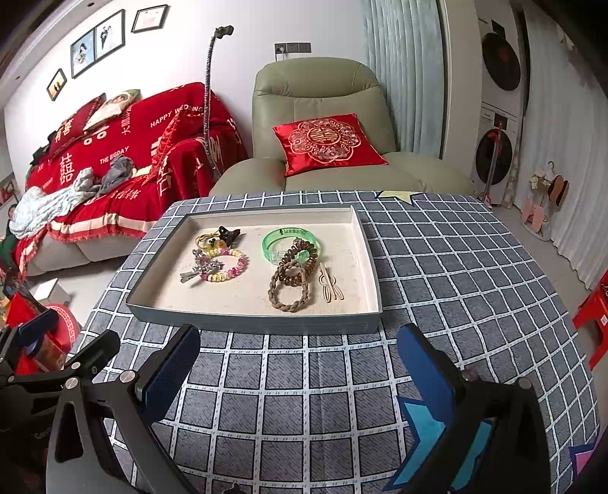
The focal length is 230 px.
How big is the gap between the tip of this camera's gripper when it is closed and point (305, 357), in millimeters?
97

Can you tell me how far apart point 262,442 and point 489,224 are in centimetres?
52.6

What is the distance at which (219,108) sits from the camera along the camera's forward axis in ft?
4.094

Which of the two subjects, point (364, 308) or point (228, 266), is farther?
point (228, 266)

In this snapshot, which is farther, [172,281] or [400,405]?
[172,281]

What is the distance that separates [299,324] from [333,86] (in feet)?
4.255

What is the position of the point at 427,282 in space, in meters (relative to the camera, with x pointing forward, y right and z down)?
(0.266, 0.167, 0.029)

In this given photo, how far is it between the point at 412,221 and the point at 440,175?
0.539 metres

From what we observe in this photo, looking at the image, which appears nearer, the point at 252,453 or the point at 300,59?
the point at 252,453

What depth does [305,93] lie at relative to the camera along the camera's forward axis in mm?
1029

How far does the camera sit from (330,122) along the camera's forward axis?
0.943 metres

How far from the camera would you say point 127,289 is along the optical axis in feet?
0.952

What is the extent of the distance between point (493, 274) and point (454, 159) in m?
1.085

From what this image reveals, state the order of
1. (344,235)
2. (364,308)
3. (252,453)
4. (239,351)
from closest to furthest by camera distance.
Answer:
1. (252,453)
2. (239,351)
3. (364,308)
4. (344,235)

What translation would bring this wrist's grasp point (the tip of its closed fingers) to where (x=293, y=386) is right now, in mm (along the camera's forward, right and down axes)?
(57, -5, 76)

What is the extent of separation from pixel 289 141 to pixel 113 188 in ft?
3.475

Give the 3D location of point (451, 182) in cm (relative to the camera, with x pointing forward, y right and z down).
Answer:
(67.9, 55.4, -27.6)

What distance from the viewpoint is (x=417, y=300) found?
9.72 inches

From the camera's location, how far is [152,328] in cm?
23.9

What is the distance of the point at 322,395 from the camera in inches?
7.00

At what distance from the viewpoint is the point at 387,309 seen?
0.243m

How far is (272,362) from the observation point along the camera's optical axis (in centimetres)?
20.6

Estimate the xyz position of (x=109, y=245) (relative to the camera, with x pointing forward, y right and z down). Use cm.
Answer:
(97.7, -103.3, -7.6)

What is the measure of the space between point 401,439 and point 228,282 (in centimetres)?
25.9

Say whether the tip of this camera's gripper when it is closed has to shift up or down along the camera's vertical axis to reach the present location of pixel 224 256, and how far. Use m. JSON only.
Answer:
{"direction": "up", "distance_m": 0.041}

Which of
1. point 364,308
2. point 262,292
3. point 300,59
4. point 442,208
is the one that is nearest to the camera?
point 364,308

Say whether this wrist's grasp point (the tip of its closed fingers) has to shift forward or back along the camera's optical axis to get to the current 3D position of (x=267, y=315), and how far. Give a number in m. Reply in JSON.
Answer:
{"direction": "forward", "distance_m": 0.077}
